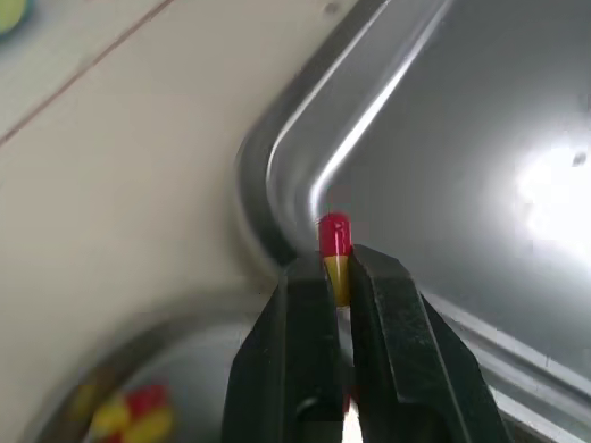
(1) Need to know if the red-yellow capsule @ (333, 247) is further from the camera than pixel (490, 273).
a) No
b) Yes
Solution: a
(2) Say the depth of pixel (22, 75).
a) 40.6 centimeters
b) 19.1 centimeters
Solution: b
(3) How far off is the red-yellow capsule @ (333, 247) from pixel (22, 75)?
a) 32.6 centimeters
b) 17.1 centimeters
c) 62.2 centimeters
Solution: b
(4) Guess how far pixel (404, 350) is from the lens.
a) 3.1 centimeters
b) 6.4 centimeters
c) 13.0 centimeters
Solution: b
